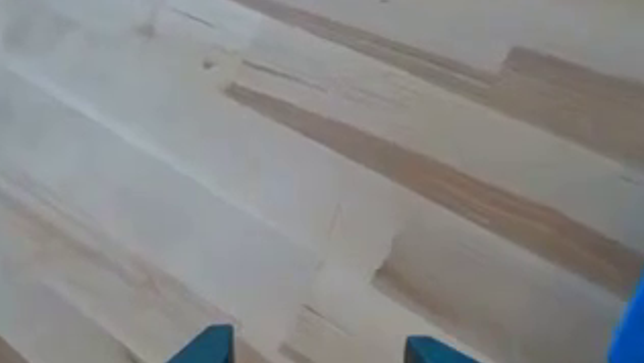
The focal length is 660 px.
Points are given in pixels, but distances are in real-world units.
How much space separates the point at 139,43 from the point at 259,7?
7.3cm

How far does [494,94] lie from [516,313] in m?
0.088

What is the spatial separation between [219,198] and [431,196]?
10.3 centimetres

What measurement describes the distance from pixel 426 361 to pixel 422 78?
213 mm

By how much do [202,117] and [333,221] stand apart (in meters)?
0.090

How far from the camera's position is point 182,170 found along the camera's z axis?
332mm

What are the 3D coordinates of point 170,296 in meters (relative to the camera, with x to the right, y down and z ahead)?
(-0.075, 0.057, 0.320)

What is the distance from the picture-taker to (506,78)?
0.913 ft

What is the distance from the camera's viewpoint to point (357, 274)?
0.938ft

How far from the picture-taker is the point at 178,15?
0.352 metres

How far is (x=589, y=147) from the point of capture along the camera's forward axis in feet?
0.855

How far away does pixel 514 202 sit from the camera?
0.267 metres

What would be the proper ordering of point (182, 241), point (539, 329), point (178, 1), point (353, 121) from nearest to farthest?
point (539, 329) < point (353, 121) < point (182, 241) < point (178, 1)

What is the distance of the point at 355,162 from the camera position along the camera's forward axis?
0.297m

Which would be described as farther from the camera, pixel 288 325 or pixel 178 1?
pixel 178 1

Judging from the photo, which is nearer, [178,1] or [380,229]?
[380,229]

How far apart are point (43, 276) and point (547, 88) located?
10.68 inches

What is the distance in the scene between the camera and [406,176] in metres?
0.286

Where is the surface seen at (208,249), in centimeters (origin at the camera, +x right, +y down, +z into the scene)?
(-5.5, 3.3, 31.7)

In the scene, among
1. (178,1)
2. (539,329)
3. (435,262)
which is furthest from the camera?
(178,1)

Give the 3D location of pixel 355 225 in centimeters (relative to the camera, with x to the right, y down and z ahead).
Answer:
(1.4, 2.0, 29.1)

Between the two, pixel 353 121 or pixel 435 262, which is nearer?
pixel 435 262

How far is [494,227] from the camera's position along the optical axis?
0.879ft
